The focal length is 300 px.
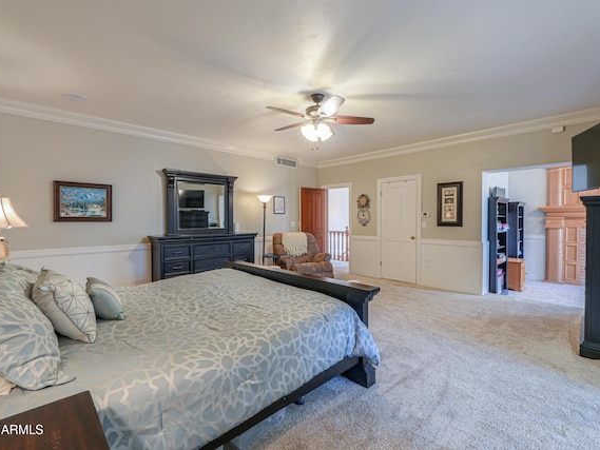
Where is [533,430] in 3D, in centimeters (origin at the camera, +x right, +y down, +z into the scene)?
(141, 125, 177)

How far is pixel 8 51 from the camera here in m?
2.40

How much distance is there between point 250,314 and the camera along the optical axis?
76.0 inches

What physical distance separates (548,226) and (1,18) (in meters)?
7.95

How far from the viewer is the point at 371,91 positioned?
306cm

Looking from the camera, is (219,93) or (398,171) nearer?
(219,93)

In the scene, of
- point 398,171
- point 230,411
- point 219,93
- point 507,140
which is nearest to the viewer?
point 230,411

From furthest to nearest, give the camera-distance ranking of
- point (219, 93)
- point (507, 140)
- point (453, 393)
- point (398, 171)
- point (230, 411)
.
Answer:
point (398, 171)
point (507, 140)
point (219, 93)
point (453, 393)
point (230, 411)

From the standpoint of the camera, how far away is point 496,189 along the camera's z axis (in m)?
4.97

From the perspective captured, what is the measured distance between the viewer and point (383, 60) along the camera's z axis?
8.13 ft

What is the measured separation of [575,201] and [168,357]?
7183mm

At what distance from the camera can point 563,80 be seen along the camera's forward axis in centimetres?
283

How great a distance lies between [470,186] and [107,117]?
17.8 ft

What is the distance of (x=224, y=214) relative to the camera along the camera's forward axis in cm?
524

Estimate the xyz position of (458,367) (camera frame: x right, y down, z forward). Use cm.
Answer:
(135, 121, 250)

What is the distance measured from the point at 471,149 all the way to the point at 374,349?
4007 mm

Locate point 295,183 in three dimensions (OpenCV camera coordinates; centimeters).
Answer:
(-9, -91, 655)

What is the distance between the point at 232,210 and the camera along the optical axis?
5310 millimetres

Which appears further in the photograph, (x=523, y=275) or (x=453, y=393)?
(x=523, y=275)

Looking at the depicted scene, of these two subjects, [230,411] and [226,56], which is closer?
[230,411]

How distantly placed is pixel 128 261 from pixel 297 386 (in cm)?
362

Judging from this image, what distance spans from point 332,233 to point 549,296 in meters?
5.30

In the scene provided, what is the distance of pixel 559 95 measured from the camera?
318cm
